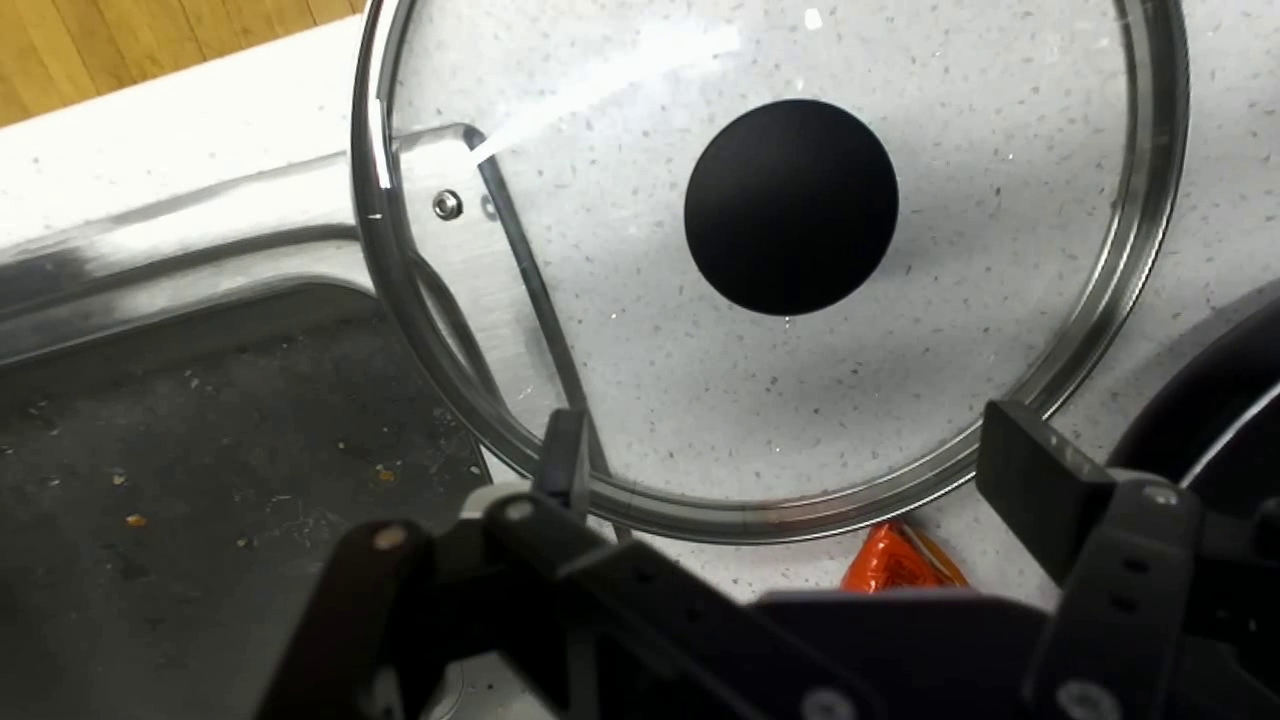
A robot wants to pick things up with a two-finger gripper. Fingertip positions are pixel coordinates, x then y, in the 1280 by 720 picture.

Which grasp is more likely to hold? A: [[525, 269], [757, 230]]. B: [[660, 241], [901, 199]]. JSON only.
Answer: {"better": "B", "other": "finger_hits_object"}

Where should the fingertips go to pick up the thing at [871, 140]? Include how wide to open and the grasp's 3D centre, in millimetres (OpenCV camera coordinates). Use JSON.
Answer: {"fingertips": [[685, 292], [874, 93]], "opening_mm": 80, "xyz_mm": [39, -47, 222]}

